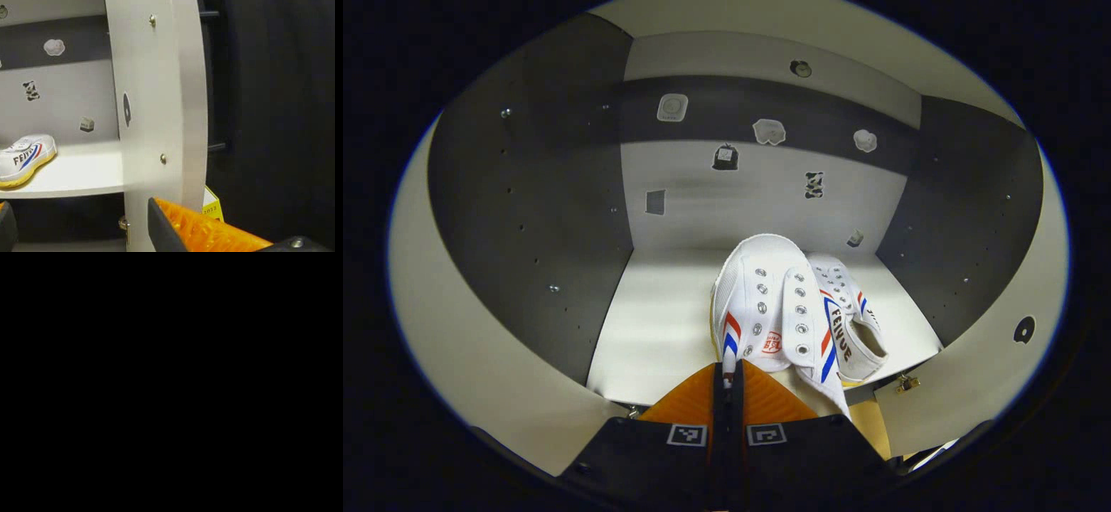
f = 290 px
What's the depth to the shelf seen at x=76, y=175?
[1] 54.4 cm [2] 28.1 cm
1
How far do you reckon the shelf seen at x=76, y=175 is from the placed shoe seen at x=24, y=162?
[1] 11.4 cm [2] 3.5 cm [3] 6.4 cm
1
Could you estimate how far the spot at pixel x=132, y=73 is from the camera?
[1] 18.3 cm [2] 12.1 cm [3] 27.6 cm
3
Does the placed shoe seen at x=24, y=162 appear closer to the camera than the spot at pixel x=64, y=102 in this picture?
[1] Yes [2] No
1
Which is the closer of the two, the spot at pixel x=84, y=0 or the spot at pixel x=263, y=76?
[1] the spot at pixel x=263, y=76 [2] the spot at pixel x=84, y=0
2
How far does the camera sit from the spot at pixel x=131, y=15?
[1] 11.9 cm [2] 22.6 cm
2
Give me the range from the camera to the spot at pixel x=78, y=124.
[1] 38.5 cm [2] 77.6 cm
2
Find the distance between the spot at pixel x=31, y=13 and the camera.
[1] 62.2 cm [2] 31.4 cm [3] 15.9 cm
1
